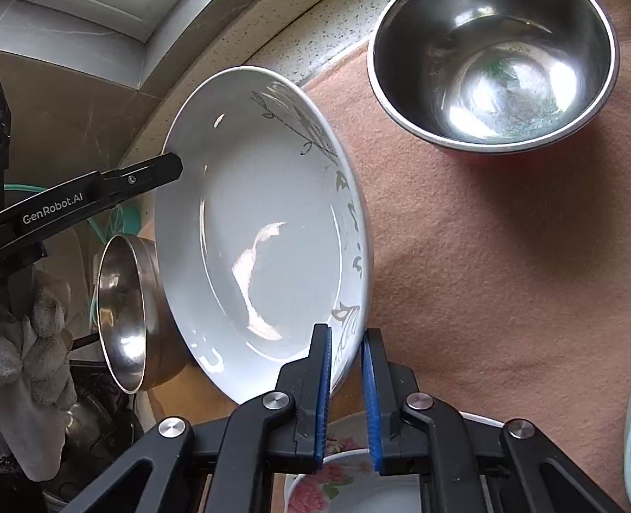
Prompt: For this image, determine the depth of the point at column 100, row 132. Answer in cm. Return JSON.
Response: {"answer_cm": 38.3}

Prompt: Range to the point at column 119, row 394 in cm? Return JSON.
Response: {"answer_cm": 52.4}

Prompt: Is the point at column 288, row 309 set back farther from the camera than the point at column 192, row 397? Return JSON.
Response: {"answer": false}

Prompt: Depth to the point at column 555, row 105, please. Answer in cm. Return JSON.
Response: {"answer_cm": 11.3}

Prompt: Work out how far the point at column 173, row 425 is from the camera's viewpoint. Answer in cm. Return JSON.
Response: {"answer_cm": 6.7}

